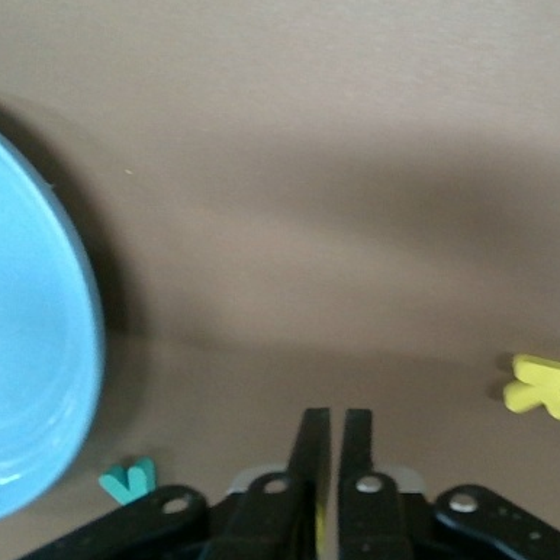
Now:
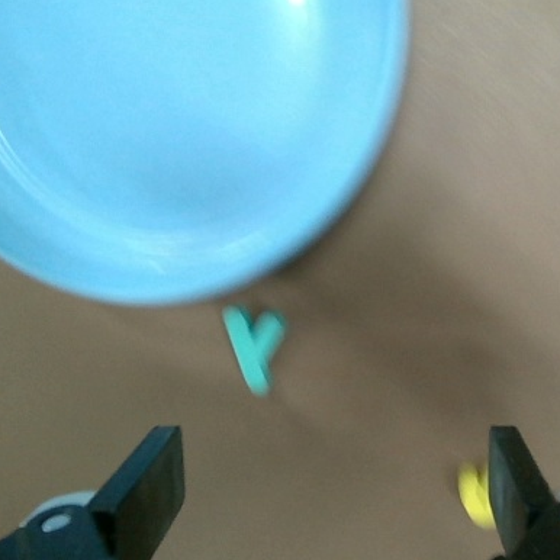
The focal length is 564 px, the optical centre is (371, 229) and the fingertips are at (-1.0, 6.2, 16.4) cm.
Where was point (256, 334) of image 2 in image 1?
[129, 484]
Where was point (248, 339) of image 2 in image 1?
[125, 490]
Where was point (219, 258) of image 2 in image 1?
[52, 449]
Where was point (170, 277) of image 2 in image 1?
[29, 483]
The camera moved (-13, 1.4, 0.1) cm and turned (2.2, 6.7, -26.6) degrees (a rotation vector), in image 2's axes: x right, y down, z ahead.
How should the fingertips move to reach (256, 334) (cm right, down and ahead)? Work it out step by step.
Same point in image 1: (129, 484)
Lens distortion: small
With the camera's turn undone = (129, 484) rotated by (-2.2, -6.7, 26.6) degrees = (-60, 365)
Parallax in x = -60 - 256 = -316 px
Pixels from centre = -60 - 371 = -431 px
Depth = (focal length * move right - pixels from centre * move ahead) / parallax = (564 * (-13) - (-431) * 0.1) / (-316) = (-7332 - (-43.1)) / (-316) = -7288.9 / (-316) = 23.1 cm
Right of the camera = (x - centre x) * depth / focal length = (256 - 371) * 23.1 / 564 = -4.7 cm
Down from the camera = (y - centre y) * depth / focal length = (334 - 229) * 23.1 / 564 = 4.3 cm
Offset = (right, down, depth) - fingertips = (-4.7, 4.3, 23.1) - (-1.0, 6.2, 16.4) = (-3.7, -1.9, 6.7) cm
Is that point where the fingertips would close? no
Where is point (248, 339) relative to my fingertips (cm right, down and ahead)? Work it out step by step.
Same point in image 1: (125, 490)
Lens distortion: small
With the camera's turn undone = (125, 490) rotated by (-2.2, -6.7, 26.6) degrees = (-68, 369)
Parallax in x = -68 - 248 = -316 px
Pixels from centre = -68 - 371 = -439 px
Depth = (focal length * move right - pixels from centre * move ahead) / parallax = (564 * (-13) - (-439) * 0.1) / (-316) = (-7332 - (-43.9)) / (-316) = -7288.1 / (-316) = 23.1 cm
Right of the camera = (x - centre x) * depth / focal length = (248 - 371) * 23.1 / 564 = -5.0 cm
Down from the camera = (y - centre y) * depth / focal length = (339 - 229) * 23.1 / 564 = 4.5 cm
Offset = (right, down, depth) - fingertips = (-5.0, 4.5, 23.1) - (-1.0, 6.2, 16.4) = (-4.0, -1.7, 6.7) cm
Is that point where the fingertips would close? no
